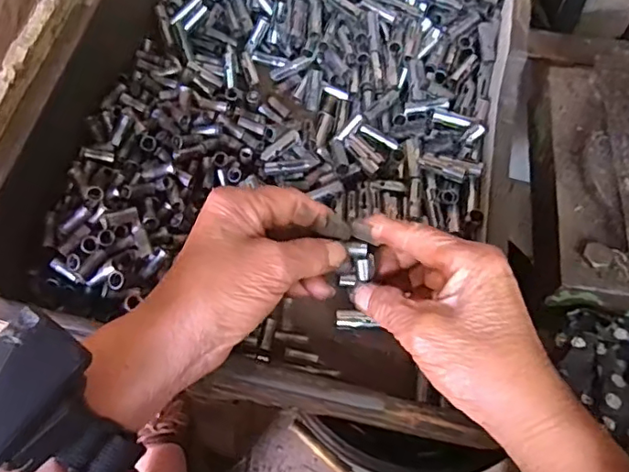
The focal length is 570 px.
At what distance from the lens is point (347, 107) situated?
19.76 inches

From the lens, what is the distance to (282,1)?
518 mm

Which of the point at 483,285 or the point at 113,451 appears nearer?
the point at 113,451

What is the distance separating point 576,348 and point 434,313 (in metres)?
0.172

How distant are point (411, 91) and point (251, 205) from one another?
245 millimetres

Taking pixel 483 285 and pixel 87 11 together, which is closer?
pixel 483 285

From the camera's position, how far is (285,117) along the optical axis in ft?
1.613

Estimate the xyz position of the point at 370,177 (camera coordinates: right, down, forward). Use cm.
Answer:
(4.5, -4.9, 47.0)

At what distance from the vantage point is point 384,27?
50.8 cm

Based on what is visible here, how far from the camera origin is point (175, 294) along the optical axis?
273mm

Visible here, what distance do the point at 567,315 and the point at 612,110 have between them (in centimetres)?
16.7

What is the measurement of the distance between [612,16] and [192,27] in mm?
685

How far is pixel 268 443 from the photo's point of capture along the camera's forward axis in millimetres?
748

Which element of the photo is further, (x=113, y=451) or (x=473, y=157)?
(x=473, y=157)

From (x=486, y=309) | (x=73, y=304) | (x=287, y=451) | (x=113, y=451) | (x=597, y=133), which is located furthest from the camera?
(x=287, y=451)

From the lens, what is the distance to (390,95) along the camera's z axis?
0.489m

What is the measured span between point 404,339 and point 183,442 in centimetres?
49.3

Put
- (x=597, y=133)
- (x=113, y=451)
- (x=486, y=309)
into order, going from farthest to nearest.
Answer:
(x=597, y=133)
(x=486, y=309)
(x=113, y=451)

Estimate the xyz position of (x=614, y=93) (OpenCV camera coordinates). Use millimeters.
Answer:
(237, -114, 458)

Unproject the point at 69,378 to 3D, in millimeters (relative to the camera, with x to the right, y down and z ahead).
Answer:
(-99, 57, 225)

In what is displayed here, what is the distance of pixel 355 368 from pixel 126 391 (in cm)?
19.2

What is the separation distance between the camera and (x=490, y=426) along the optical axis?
28.4cm

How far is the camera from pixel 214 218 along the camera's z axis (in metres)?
0.294
